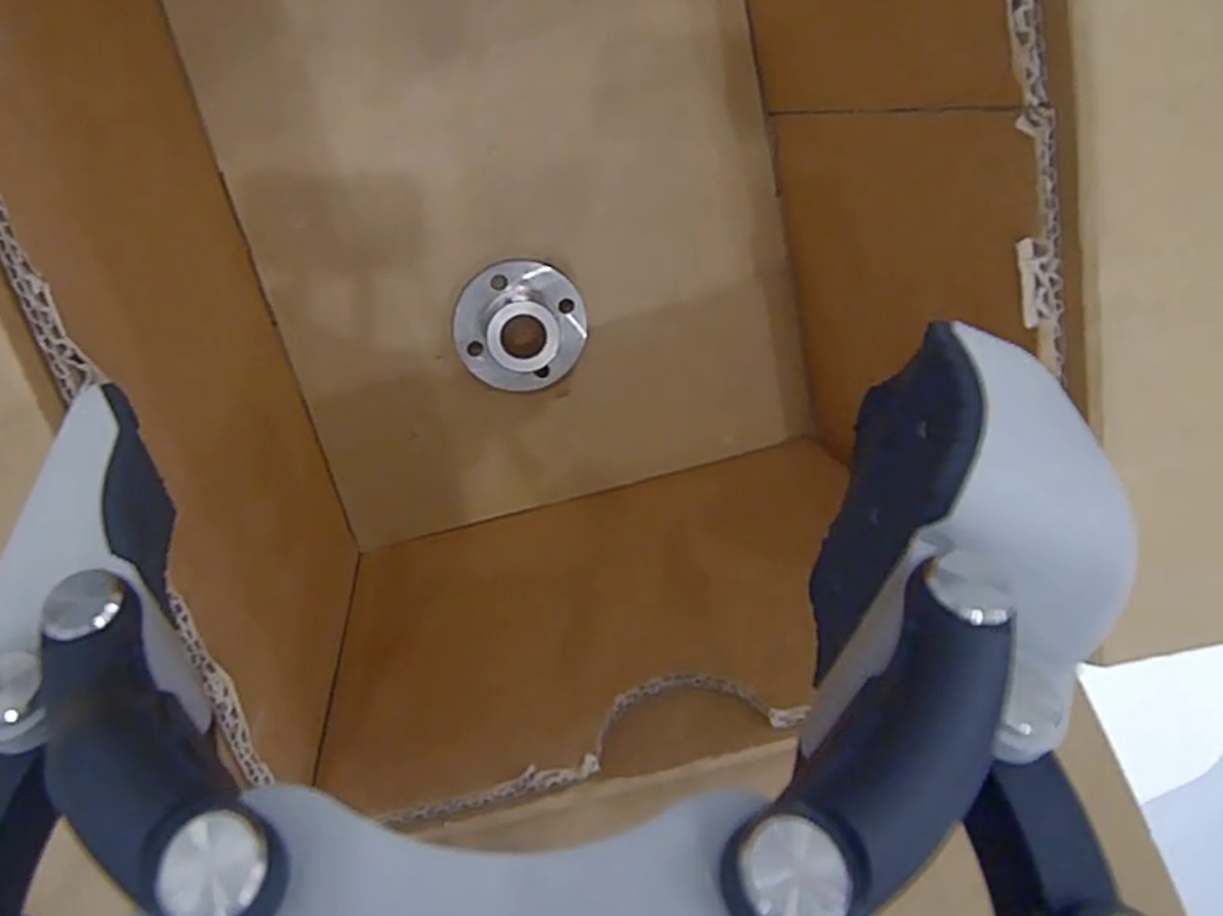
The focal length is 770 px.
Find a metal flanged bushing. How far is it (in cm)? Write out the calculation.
Pixel: (521, 323)
Opposite edges: (454, 325), (587, 325)
Size in the image = 587 - 454 = 133 px
Actual size: about 5.5 cm
Distance from the camera = focal length * actual size / size in the image = 770 * 5.5 / 133 = 31.8 cm
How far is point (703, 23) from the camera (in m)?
0.30
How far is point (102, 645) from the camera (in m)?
0.08
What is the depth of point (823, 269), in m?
0.30
